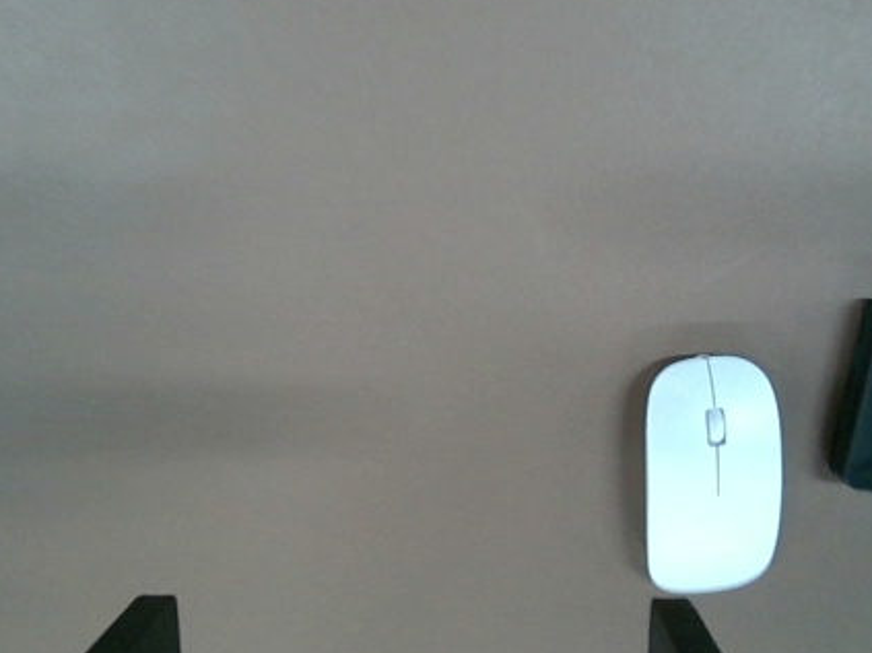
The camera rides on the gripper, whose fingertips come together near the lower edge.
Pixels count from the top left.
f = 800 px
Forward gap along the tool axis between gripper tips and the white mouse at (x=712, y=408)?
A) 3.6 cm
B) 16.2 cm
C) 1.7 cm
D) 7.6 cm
B

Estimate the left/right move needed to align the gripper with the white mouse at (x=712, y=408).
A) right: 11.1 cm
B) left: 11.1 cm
A

